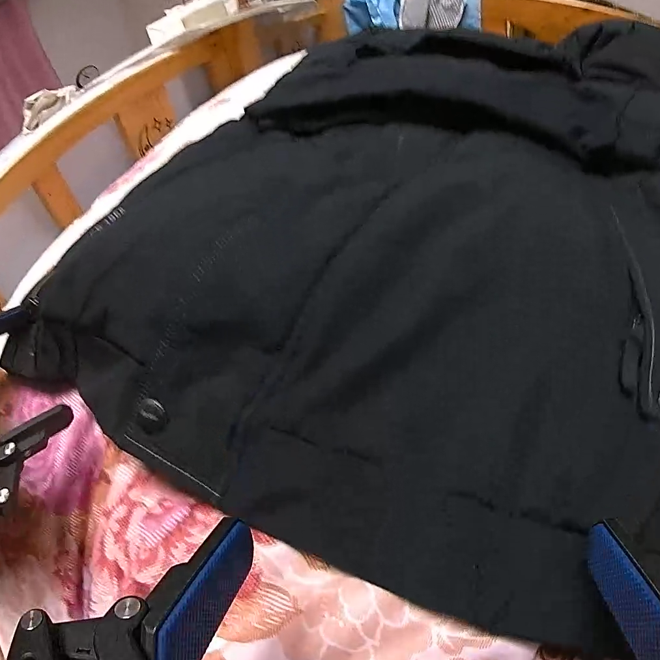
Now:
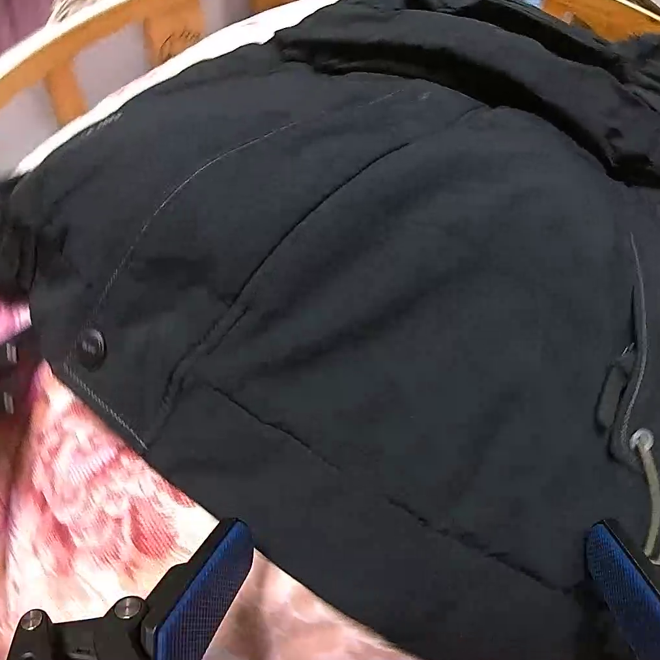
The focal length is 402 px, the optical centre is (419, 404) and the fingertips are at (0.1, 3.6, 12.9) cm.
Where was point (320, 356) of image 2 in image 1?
[367, 382]
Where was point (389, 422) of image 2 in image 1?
[440, 427]
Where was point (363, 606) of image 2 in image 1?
[447, 599]
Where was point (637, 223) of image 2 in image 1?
[619, 209]
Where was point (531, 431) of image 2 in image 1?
[565, 408]
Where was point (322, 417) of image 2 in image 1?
[379, 435]
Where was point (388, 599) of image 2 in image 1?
[470, 587]
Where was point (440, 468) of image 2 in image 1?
[491, 461]
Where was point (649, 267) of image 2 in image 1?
[639, 245]
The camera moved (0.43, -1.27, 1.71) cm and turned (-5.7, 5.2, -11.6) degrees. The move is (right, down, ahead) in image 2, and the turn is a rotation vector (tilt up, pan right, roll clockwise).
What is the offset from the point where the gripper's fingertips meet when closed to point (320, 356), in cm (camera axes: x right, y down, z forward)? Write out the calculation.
Same point in image 1: (367, 382)
Lens distortion: small
With the camera's turn undone = (367, 382) rotated by (5.7, -5.2, 11.6) degrees = (339, 327)
Shift in y = 327 - 356 = -29 px
Pixels from centre = 327 - 404 = -77 px
Depth = (focal length * move down - pixels from centre * move ahead) / shift = (402 * (-1.27) - (-77) * 1.71) / (-29) = (-510.54 - (-131.67)) / (-29) = -378.87 / (-29) = 13.1 cm
Right of the camera = (x - centre x) * depth / focal length = (320 - 419) * 13.1 / 402 = -3.2 cm
Down from the camera = (y - centre y) * depth / focal length = (356 - 404) * 13.1 / 402 = -1.6 cm
From the fingertips = (right, down, depth) - fingertips = (-3.2, -1.6, 13.1) - (0.1, 3.6, 12.9) = (-3.3, -5.2, 0.2) cm
Between the fingers? no
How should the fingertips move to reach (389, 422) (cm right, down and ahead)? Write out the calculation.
Same point in image 1: (440, 427)
Lens distortion: small
With the camera's turn undone = (440, 427) rotated by (5.7, -5.2, 11.6) degrees = (403, 387)
Shift in y = 387 - 422 = -35 px
Pixels from centre = 387 - 404 = -17 px
Depth = (focal length * move down - pixels from centre * move ahead) / shift = (402 * (-1.27) - (-17) * 1.71) / (-35) = (-510.54 - (-29.07)) / (-35) = -481.47 / (-35) = 13.8 cm
Right of the camera = (x - centre x) * depth / focal length = (389 - 419) * 13.8 / 402 = -1.0 cm
Down from the camera = (y - centre y) * depth / focal length = (422 - 404) * 13.8 / 402 = 0.6 cm
From the fingertips = (right, down, depth) - fingertips = (-1.0, 0.6, 13.8) - (0.1, 3.6, 12.9) = (-1.1, -3.0, 0.9) cm
Between the fingers? no
